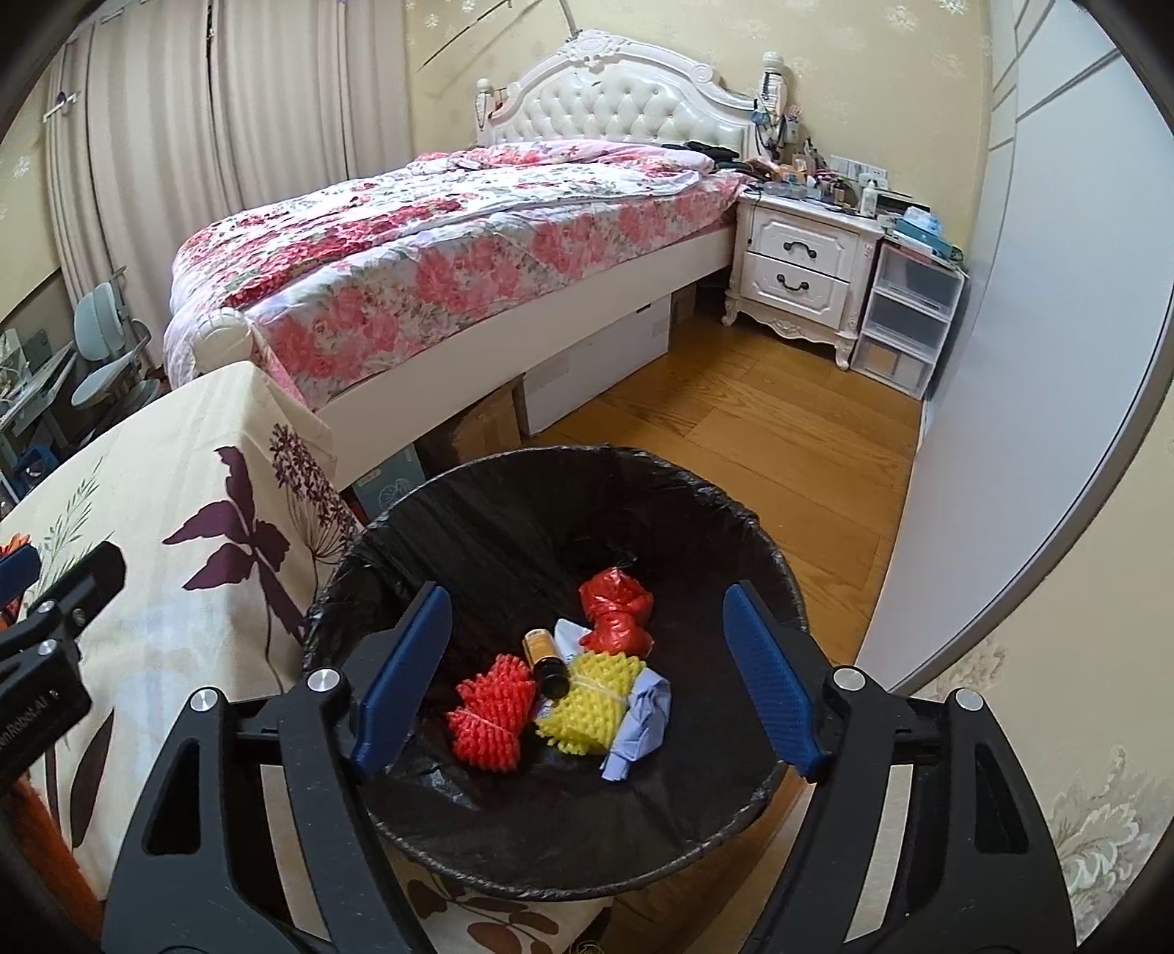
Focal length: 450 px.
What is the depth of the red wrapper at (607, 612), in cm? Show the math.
Real size: about 5.0 cm
Edges: (584, 612), (650, 613)
Apparent size = sqrt((650 - 584)^2 + (613 - 612)^2) = 66 px
Distance from the camera = focal length * real size / apparent size = 450 * 5.0 / 66 = 34.1 cm
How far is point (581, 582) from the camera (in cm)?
35.5
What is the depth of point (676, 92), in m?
1.502
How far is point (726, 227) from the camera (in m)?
1.436
